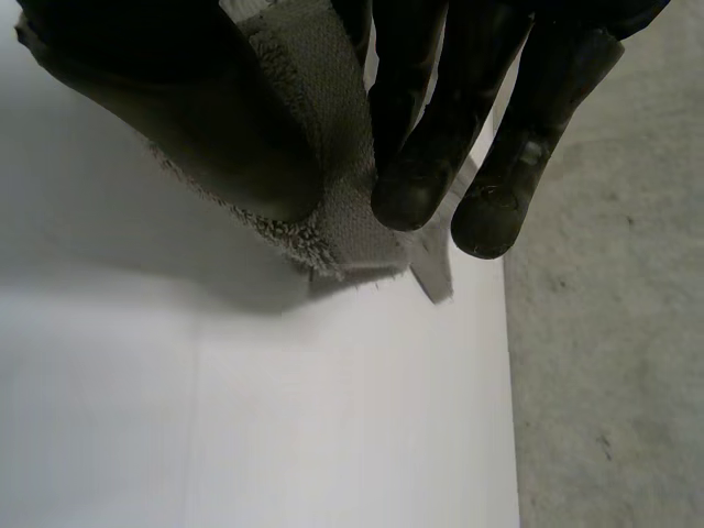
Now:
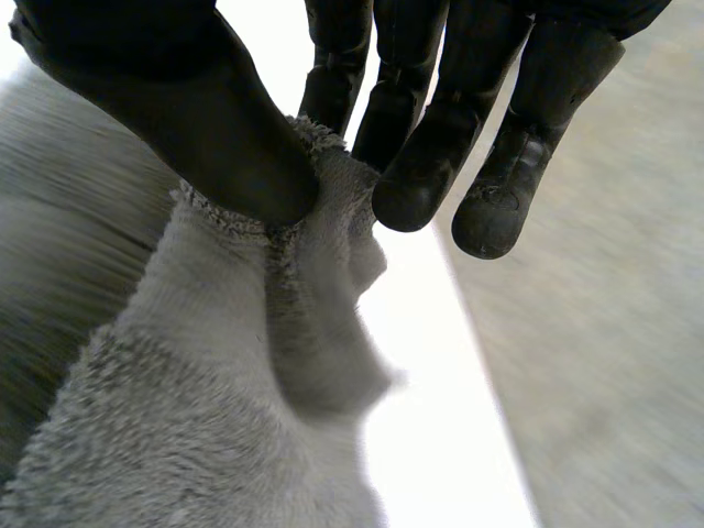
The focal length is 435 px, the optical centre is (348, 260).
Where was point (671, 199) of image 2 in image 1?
out of view
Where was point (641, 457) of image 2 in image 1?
[596, 181]
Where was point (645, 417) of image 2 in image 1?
[611, 152]
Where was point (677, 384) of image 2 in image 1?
[647, 128]
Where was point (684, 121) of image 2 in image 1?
out of view
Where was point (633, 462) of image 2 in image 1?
[588, 184]
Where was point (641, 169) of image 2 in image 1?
out of view
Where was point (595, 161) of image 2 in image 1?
out of view
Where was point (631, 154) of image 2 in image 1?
out of view
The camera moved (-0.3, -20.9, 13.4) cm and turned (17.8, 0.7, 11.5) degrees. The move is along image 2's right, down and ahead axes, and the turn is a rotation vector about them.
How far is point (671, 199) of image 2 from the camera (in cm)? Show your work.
In image 1: out of view, so can't triangulate
Depth ≈ 55.7 cm
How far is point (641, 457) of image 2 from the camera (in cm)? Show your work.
In image 1: (596, 181)
Lens distortion: small
Corrected for the turn = (596, 181) rotated by (-17.8, -0.7, -11.5) degrees = (576, 270)
Disparity in y = 270 - 457 = -187 px
Pixels from centre = 270 - 260 = 10 px
Depth = (focal length * move down - pixels from centre * move ahead) / disparity = (435 * (-20.9) - 10 * 13.4) / (-187) = (-9091.5 - 134) / (-187) = -9225.5 / (-187) = 49.3 cm
